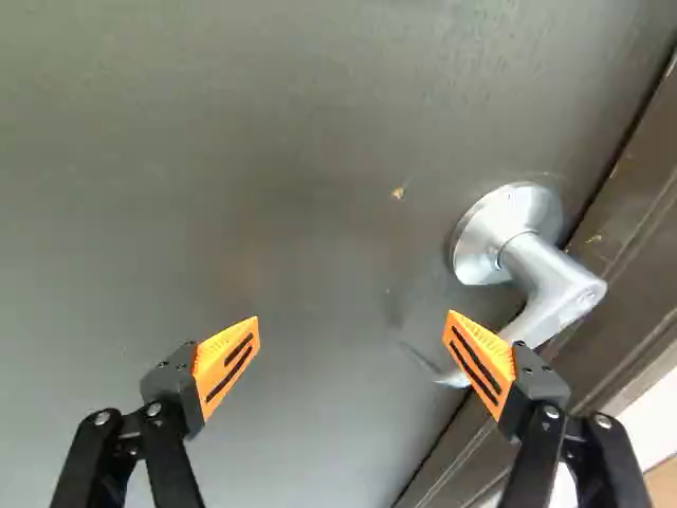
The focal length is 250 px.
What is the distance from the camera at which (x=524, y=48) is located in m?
0.129

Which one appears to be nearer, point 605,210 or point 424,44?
point 424,44

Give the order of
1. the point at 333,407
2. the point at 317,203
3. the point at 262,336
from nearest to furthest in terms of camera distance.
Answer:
the point at 317,203, the point at 262,336, the point at 333,407

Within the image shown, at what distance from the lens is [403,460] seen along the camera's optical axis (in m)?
0.409

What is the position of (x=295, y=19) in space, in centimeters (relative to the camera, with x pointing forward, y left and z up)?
(11.0, 2.3, 10.8)

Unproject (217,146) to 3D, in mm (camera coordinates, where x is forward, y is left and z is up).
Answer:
(130, 67, 61)

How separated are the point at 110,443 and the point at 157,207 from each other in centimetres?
11.2

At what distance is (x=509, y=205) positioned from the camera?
0.170 meters

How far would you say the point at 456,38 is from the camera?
0.123 meters

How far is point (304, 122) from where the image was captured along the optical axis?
0.131 metres

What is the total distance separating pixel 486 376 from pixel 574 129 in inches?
6.39

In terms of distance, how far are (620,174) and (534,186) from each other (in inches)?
2.43

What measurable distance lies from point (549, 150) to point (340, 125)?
0.137 m

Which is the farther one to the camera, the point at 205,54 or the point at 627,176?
the point at 627,176

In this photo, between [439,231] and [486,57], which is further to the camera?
[439,231]

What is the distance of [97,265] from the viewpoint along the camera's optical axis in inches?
5.96

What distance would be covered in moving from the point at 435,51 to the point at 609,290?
7.89 inches

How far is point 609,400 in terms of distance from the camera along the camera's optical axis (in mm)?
183

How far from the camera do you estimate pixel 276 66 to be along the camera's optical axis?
0.385 feet

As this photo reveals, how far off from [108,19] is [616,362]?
1.146 ft

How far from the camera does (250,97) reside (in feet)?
0.400

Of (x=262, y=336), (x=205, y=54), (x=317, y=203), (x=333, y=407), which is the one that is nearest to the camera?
(x=205, y=54)

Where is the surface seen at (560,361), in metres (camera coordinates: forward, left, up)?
(0.217, -0.185, -0.084)
